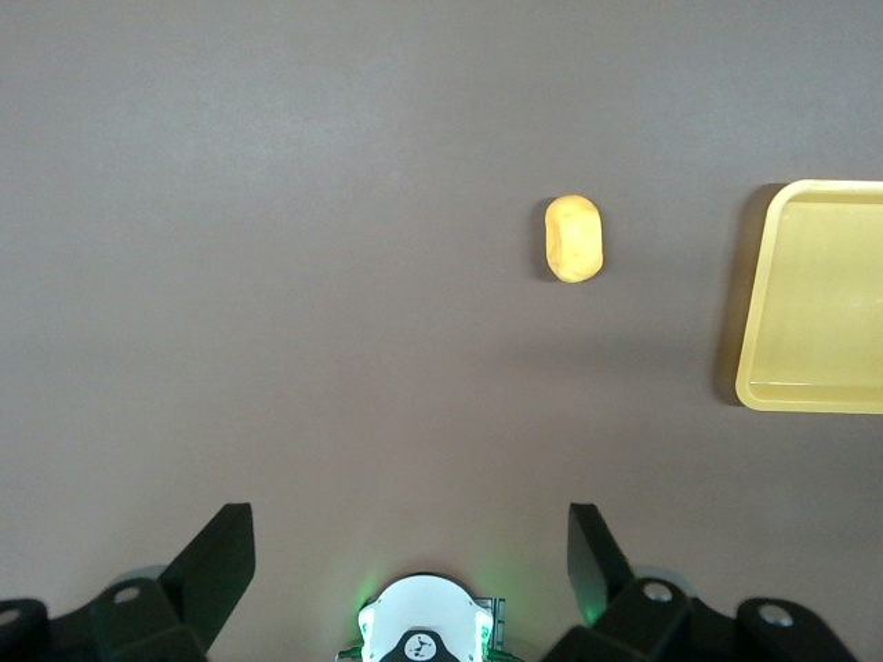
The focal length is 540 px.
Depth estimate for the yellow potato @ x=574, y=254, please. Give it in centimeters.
The depth is 54.6 cm.

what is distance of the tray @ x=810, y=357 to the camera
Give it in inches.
It's roughly 24.4 in from the lens.

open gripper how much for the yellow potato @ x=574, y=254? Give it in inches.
2.1 in

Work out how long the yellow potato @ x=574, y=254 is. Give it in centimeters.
Around 8.9 cm, longest side.

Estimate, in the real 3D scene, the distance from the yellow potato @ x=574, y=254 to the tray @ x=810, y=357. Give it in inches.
It comes to 12.7 in.

